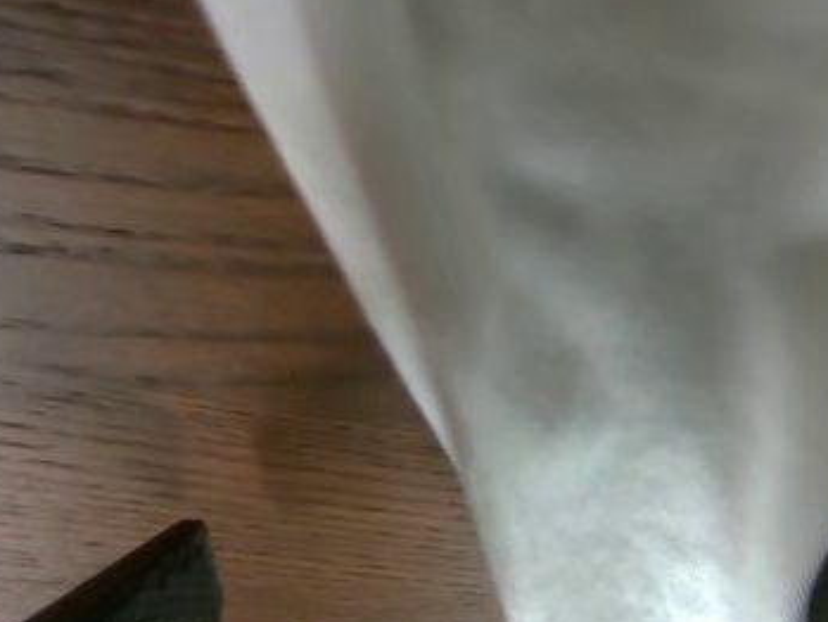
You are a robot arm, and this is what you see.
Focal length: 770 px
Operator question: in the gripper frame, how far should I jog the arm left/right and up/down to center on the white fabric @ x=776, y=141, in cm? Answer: Right 2.7 centimetres; up 5.1 centimetres
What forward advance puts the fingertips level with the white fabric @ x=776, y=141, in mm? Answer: Approximately 6 millimetres
